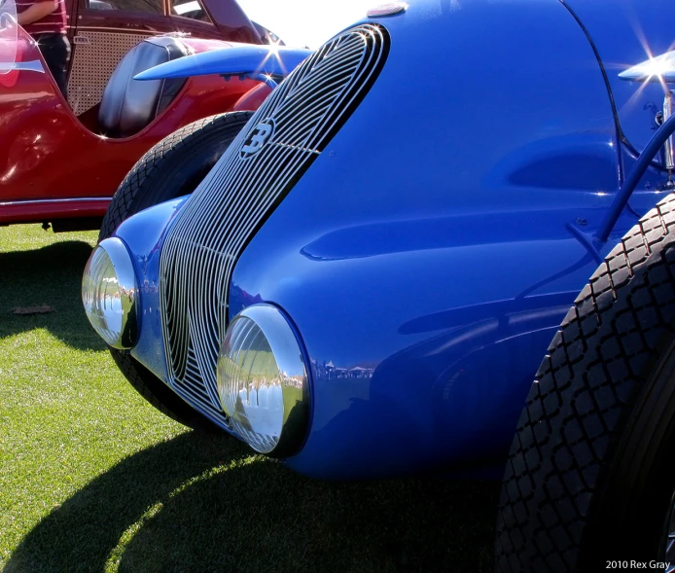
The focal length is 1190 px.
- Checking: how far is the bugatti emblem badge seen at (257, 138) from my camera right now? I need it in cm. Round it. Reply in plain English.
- The bugatti emblem badge seen at (257, 138) is at a depth of 228 centimeters.
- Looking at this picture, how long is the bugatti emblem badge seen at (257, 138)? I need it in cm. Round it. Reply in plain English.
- Lengthwise, the bugatti emblem badge seen at (257, 138) comes in at around 9 centimeters.
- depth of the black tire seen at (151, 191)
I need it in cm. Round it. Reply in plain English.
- The depth of the black tire seen at (151, 191) is 270 centimeters.
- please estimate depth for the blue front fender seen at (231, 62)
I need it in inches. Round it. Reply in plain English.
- The camera is separated from the blue front fender seen at (231, 62) by 114 inches.
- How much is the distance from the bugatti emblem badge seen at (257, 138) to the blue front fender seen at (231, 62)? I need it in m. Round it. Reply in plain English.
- Between the bugatti emblem badge seen at (257, 138) and the blue front fender seen at (231, 62), the distance is 0.67 meters.
